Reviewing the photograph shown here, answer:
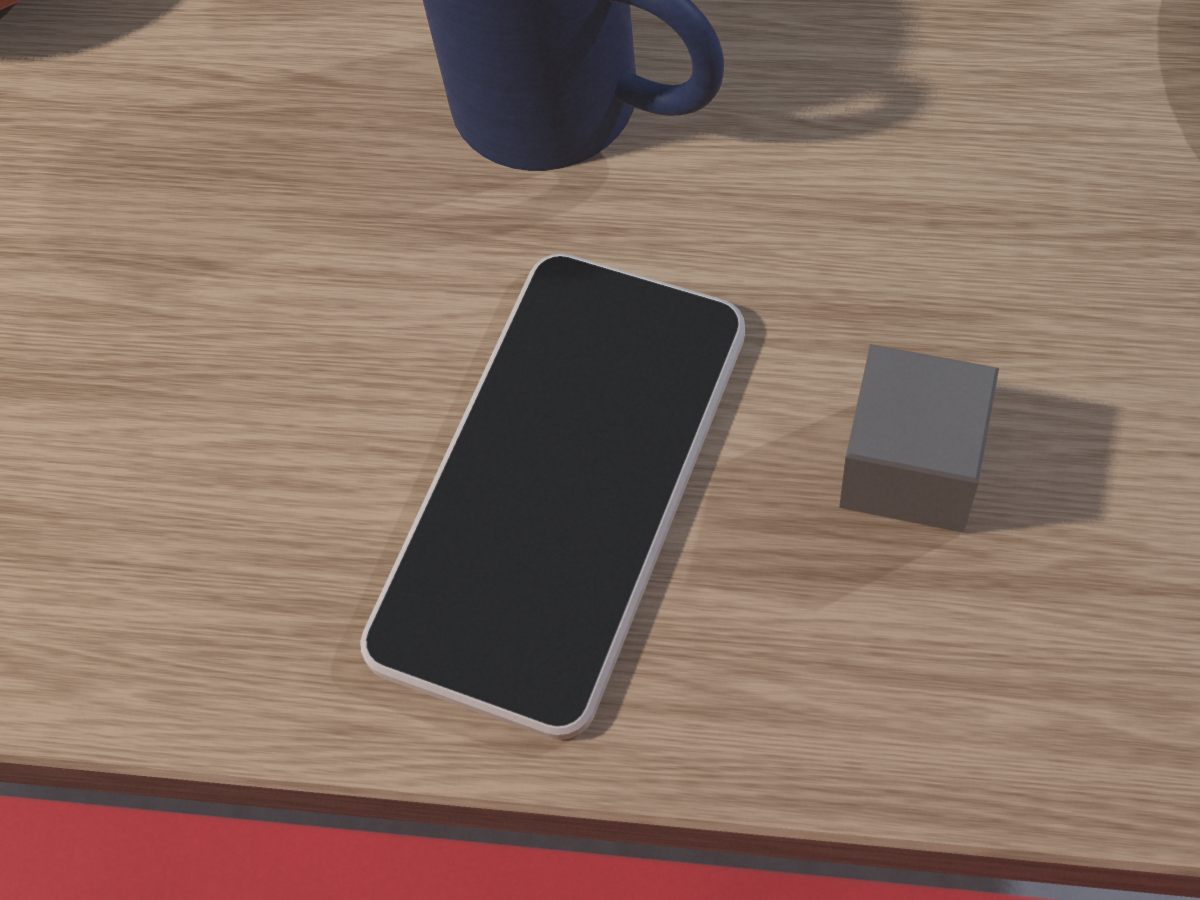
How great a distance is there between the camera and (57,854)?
25.0 cm

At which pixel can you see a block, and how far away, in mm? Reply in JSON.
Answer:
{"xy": [918, 438], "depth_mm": 489}

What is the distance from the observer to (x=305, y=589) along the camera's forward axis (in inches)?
20.61

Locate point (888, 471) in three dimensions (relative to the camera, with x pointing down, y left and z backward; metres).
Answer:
(0.006, -0.082, -0.490)

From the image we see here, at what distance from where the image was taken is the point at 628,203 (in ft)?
1.89

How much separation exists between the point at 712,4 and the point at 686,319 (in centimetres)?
13.3

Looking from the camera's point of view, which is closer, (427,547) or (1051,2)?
(427,547)

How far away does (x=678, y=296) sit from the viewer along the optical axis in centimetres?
54.8

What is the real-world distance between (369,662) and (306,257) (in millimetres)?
148

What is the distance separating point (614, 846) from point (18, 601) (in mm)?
804

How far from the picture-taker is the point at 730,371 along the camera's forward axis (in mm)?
540

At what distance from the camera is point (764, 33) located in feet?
1.97

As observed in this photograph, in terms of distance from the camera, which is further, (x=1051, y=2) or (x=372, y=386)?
(x=1051, y=2)

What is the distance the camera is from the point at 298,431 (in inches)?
21.54

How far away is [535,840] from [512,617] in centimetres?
80.8

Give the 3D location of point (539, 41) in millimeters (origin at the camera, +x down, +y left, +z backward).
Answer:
(-124, 18, -523)

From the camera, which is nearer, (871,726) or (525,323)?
(871,726)

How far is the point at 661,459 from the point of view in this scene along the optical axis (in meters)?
0.52
